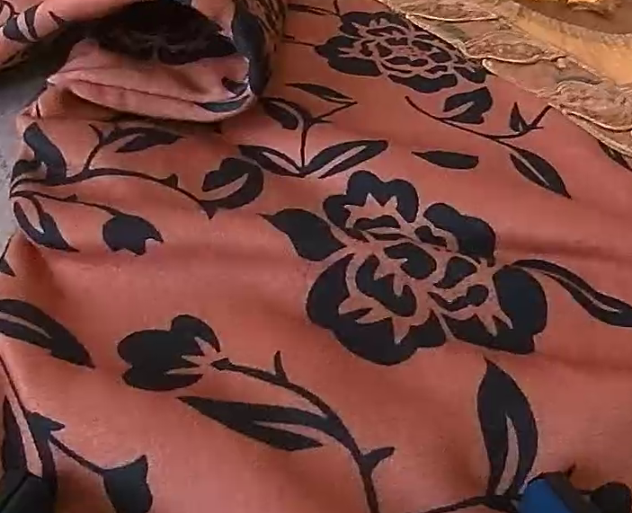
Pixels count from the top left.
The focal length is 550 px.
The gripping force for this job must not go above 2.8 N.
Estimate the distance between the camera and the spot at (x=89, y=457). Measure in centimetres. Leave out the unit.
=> 10.0
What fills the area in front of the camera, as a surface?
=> The view is mostly filled by a spread of patterned cloth with a few soft creases.
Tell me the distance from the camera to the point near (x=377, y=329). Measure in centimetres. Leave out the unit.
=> 13.1
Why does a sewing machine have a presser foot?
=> It holds the material flat and steady against the feed while the needle stitches.
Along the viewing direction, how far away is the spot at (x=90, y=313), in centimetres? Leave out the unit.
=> 12.4
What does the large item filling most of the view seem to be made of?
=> Woven fabric
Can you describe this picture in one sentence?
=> A reddish-pink cloth item with a black flower and leaf print fills most of the view, with part of it rolled or folded at the top left and a golden-orange trimmed item at the top right.
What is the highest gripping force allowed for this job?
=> The highest gripping force allowed is 2.8 N.
